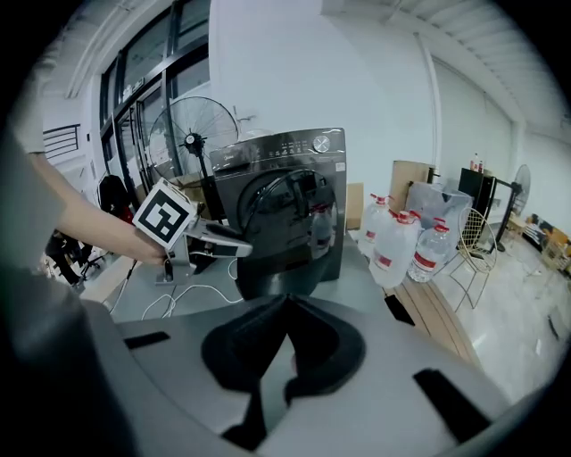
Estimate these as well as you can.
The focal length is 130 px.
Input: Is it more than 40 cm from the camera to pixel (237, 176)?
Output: Yes.
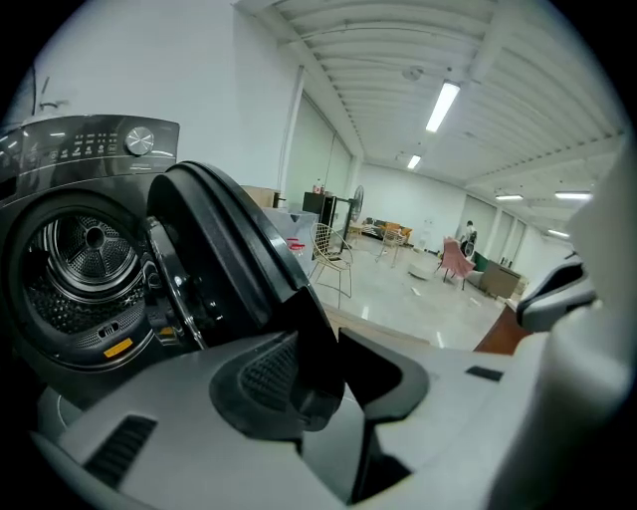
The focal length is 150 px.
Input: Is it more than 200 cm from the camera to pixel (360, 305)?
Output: No.
